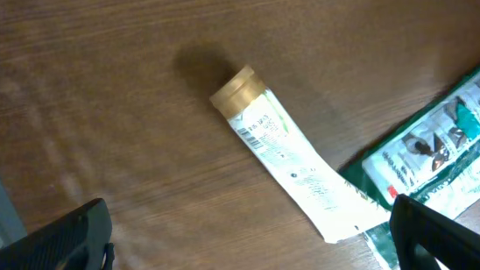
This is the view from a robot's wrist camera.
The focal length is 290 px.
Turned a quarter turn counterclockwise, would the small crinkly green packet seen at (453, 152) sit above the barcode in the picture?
yes
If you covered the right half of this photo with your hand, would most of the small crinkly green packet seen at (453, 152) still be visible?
no
